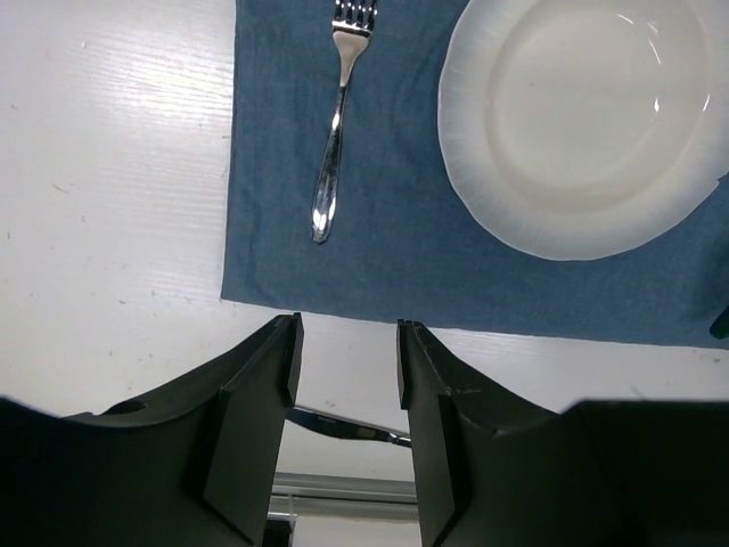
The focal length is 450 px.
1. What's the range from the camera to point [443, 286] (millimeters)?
I'd say 353 millimeters.
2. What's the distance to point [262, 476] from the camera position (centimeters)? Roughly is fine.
The camera is 11 centimeters from point [262, 476].
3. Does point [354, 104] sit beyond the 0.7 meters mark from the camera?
No
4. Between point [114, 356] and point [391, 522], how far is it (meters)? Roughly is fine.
Roughly 0.31 meters.
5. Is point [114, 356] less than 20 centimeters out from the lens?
No
